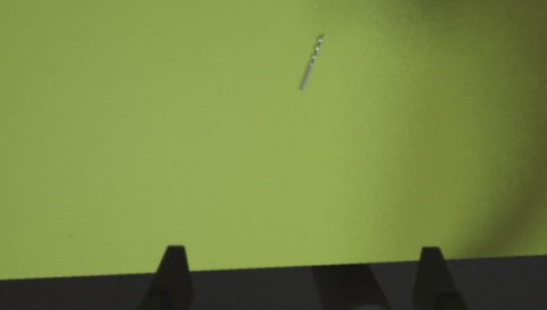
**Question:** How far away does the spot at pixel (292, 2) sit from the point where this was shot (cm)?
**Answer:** It's 37.7 cm away.

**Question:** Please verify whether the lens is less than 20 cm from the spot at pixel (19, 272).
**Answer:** no

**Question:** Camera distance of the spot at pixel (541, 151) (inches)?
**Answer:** The spot at pixel (541, 151) sits about 17.5 in away.

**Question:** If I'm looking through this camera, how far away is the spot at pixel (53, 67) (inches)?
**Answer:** Close to 15.1 in.

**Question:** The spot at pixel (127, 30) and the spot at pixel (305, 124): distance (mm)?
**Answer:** Looks like 189 mm.

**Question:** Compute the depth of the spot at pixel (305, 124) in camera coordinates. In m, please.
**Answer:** The depth is 0.415 m.

